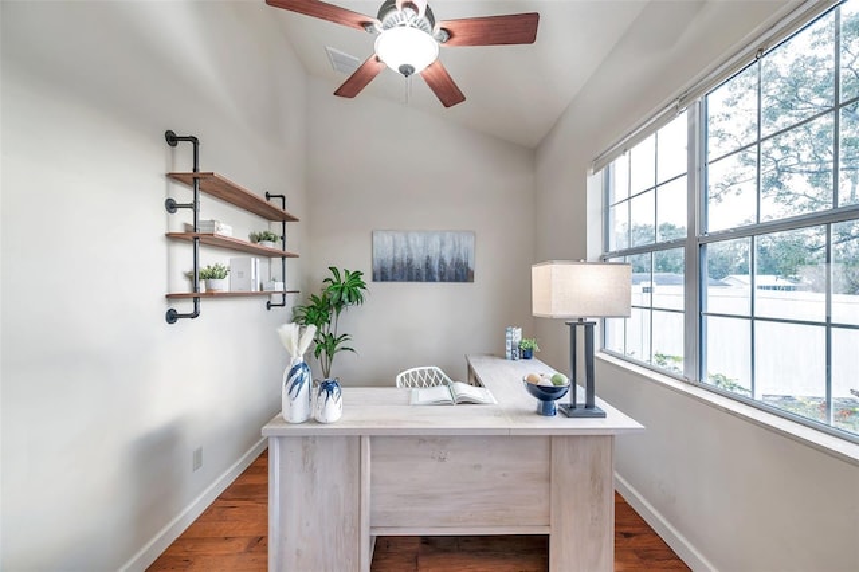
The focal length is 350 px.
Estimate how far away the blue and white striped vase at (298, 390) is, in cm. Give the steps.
Edges: (297, 357), (296, 423)
Actual span: about 27.0 cm
Apparent span = sqrt((297 - 296)^2 + (423 - 357)^2) = 66 px
Distance from the camera = focal length * actual span / apparent span = 350 * 27.0 / 66 = 143.2 cm
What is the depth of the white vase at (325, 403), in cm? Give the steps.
Edges: (327, 378), (327, 423)
Actual span: about 18.6 cm
Apparent span = 423 - 378 = 45 px
Distance from the camera = focal length * actual span / apparent span = 350 * 18.6 / 45 = 144.7 cm
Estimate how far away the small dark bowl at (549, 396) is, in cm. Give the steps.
Edges: (525, 387), (569, 387)
Actual span: about 19.1 cm
Apparent span = 569 - 525 = 44 px
Distance from the camera = focal length * actual span / apparent span = 350 * 19.1 / 44 = 151.9 cm
